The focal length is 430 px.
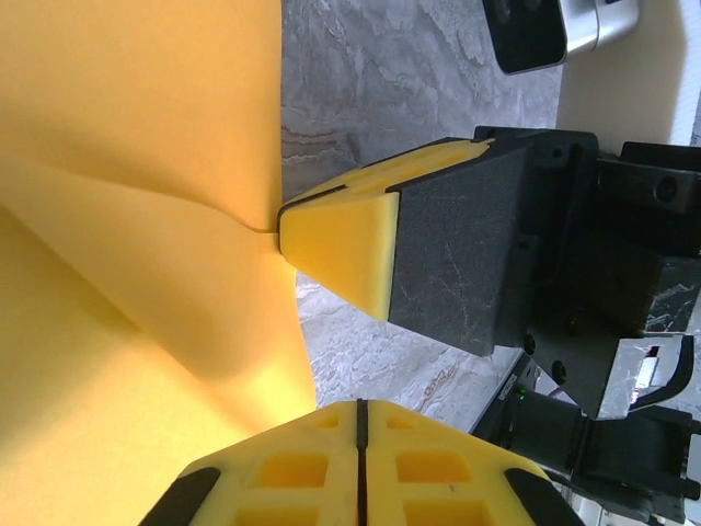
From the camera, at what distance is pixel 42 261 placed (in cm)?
8.5

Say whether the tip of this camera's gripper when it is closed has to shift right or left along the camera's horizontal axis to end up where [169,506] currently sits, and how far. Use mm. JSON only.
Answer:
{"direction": "left", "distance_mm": 25}

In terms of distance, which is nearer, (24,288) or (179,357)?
(24,288)

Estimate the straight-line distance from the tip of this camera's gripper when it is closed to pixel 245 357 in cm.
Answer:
4.8

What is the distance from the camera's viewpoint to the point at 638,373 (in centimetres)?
10.6

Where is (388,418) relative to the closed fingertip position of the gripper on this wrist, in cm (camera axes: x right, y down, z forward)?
(0.5, -0.6, -1.3)

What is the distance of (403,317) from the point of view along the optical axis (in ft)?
0.381

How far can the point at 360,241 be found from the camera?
11.1 centimetres

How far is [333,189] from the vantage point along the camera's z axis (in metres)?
0.128

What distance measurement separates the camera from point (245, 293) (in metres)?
0.125

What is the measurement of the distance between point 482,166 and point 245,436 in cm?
11.0

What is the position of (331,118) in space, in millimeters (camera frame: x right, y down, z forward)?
(-9, -50, 149)

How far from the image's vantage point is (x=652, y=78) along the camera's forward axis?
11.5cm

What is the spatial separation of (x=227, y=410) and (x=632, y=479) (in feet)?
1.095

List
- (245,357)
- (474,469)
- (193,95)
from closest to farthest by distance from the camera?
(474,469), (193,95), (245,357)

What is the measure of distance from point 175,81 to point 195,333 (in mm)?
63

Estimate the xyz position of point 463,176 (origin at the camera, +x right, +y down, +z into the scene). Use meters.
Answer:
(0.027, -0.021, 0.106)

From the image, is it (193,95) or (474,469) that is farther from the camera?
(193,95)

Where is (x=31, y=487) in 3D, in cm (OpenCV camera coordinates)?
(-6.9, 4.7, 9.0)

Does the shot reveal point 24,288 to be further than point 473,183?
No

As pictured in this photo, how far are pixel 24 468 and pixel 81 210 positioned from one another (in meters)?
0.055

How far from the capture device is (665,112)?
11.5 cm

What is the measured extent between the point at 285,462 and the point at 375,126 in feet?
0.439

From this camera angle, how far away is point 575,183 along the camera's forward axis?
0.115 meters

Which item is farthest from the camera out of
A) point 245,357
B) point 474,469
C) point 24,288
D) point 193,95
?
point 245,357

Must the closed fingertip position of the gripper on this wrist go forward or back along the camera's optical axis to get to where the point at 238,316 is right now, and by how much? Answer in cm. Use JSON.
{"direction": "forward", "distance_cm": 3.0}

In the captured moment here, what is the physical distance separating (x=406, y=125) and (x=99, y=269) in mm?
139
